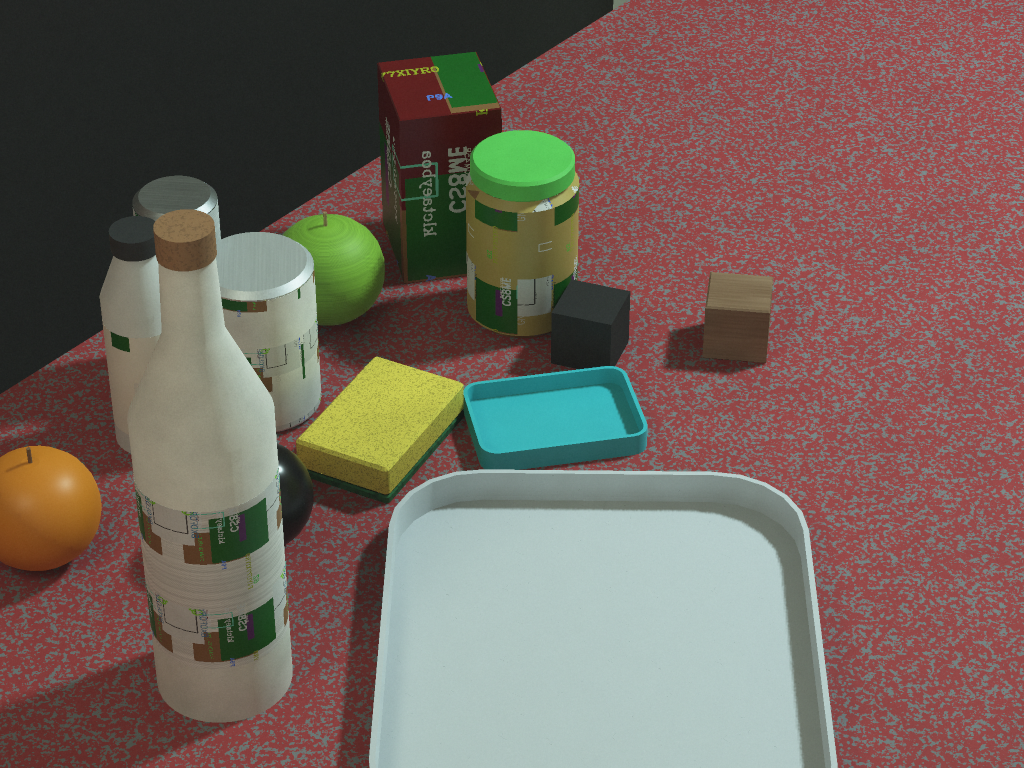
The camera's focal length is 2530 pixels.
[INFO] range to the point at (378,373) (m): 1.6
[INFO] depth at the can seen at (274,318) (m): 1.5
[INFO] the point at (147,531) range from camera (m): 1.3
[INFO] the block seen at (589,326) depth estimate (m): 1.6
